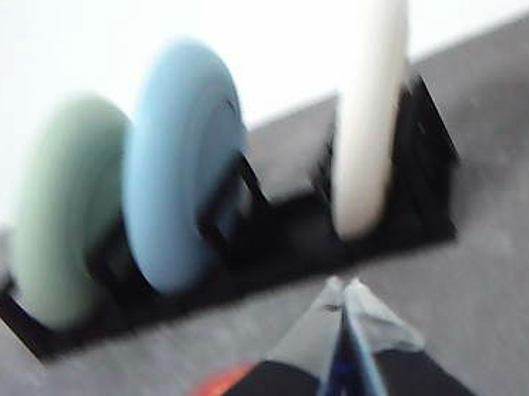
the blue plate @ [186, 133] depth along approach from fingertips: 31.0 centimetres
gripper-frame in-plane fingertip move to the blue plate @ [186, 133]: Left by 10.9 centimetres; down by 6.0 centimetres
